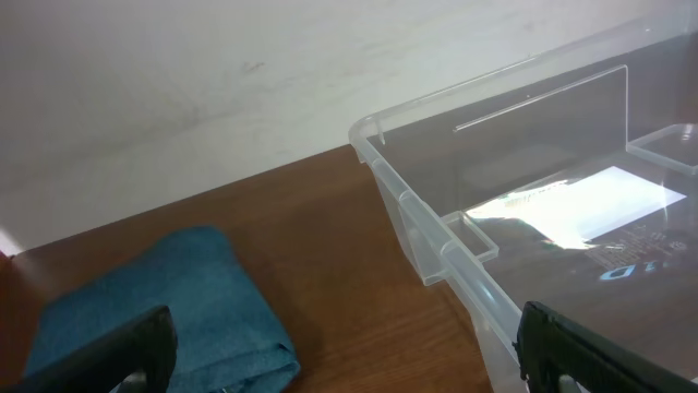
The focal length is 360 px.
Swinging the camera to the left, is the container @ (534, 163) lost from view earlier or later than the middle of the current shot? earlier
When adding a border on one side to centre the container @ (534, 163), which side gets the border, left or right? right
